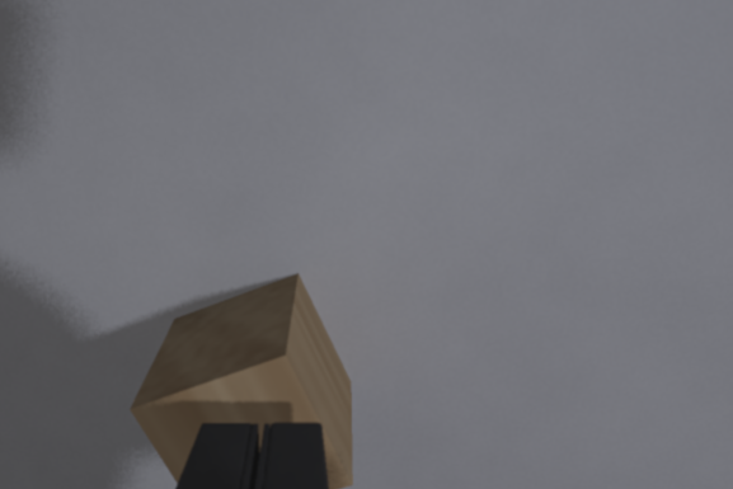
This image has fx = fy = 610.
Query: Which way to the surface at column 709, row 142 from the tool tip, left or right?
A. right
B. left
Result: A
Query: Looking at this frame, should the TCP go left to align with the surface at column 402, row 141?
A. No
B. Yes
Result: A
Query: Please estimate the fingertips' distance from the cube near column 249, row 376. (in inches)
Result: 0.5 in
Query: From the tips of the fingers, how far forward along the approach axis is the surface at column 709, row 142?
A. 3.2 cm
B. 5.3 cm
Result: A
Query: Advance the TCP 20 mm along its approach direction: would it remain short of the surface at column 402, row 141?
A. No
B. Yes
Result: B
